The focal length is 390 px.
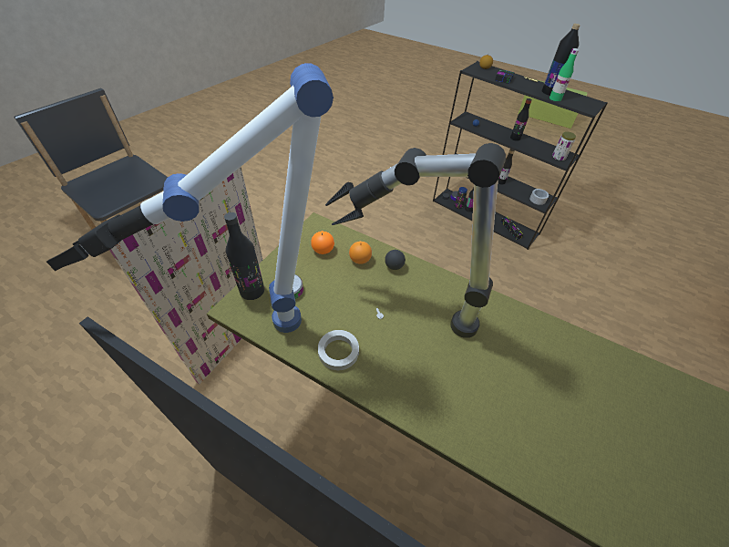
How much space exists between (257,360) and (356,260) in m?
1.017

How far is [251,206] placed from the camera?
2.767m

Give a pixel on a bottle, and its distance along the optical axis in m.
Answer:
(243,261), 1.056 m

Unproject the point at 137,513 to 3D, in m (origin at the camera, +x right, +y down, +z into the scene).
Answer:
(-0.896, 0.946, 1.535)

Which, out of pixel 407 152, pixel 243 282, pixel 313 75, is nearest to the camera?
pixel 313 75

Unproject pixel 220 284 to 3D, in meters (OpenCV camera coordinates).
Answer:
(-0.636, 0.050, 1.714)

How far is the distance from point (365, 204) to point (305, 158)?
0.275 m

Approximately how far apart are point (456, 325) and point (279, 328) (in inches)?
19.83

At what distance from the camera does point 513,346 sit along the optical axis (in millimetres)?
1109

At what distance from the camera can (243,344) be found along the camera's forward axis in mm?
2044

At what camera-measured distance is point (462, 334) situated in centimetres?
110.7

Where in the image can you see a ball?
[395, 259]

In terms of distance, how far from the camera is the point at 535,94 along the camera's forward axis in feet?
6.617

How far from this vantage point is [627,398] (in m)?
1.018

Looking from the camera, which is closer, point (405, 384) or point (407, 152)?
point (407, 152)

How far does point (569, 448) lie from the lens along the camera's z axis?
0.932 metres

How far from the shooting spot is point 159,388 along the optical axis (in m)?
0.832

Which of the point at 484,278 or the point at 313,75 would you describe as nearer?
the point at 313,75

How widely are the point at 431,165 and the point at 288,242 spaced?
1.171ft
